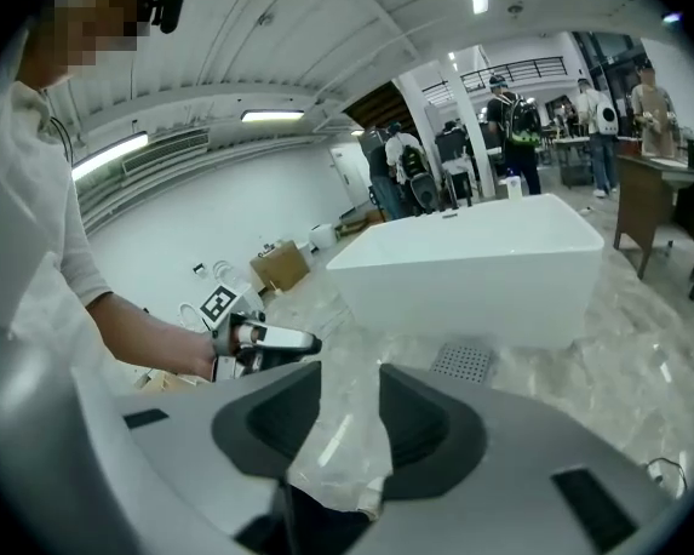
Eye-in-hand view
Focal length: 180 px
Q: How far does the camera sit from pixel (400, 171)? No need to be exact.
A: 7 ft.
Q: How far does the camera sit from the mat at (464, 361)? No need to be exact.
A: 3 ft.
Q: How far does the camera sit from pixel (330, 171)? No need to be exact.
A: 16 ft.
Q: How far does the camera sit from pixel (200, 324)? No need to be exact.
A: 7 ft.
